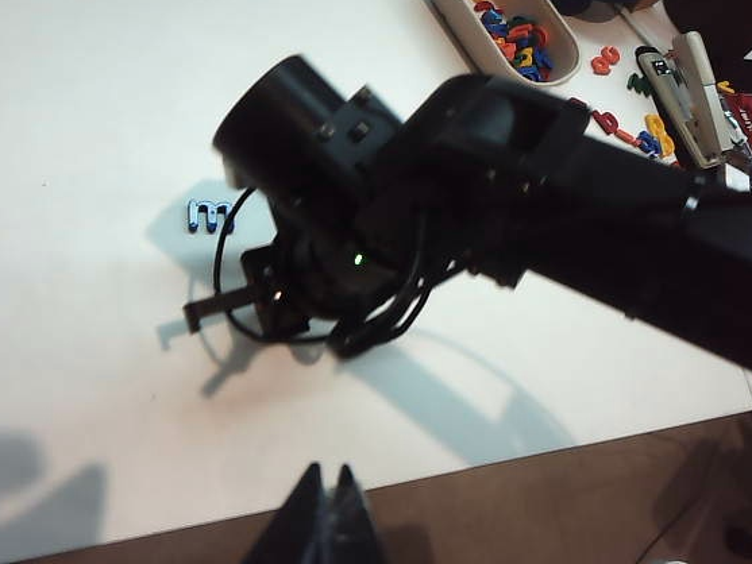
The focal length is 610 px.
Operator: Looking at the image, how far left or right of the fingertips is the blue magnet seen at (209, 215), in centimetres? Count left as positive.
Robot: 13.0
Operator: if the hand moves 71 cm straight ahead, does it still fall short of the blue magnet seen at (209, 215)
True or false?
Robot: false
